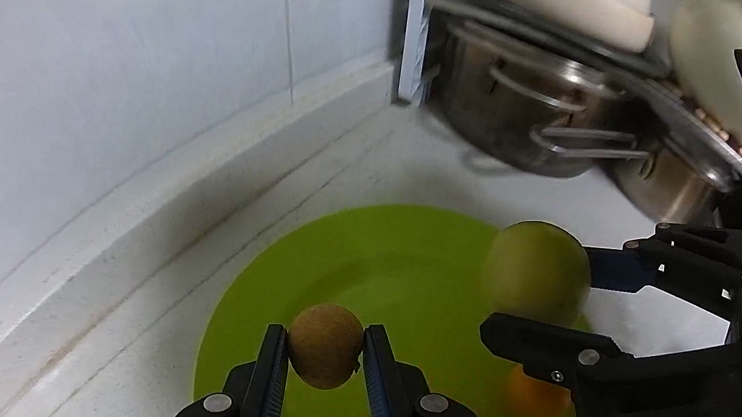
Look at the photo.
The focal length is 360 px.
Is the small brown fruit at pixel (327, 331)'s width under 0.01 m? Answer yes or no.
No
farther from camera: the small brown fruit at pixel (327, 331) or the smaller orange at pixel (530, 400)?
The smaller orange
